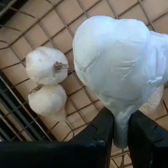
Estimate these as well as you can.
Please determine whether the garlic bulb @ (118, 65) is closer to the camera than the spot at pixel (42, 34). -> yes
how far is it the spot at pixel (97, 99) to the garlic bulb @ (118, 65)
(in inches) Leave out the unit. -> 5.7
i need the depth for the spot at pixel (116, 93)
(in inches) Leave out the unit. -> 3.1
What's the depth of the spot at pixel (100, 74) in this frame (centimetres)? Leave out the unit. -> 7.8
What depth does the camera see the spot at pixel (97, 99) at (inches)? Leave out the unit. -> 8.5
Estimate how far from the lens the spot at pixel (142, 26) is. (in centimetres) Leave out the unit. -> 7.4
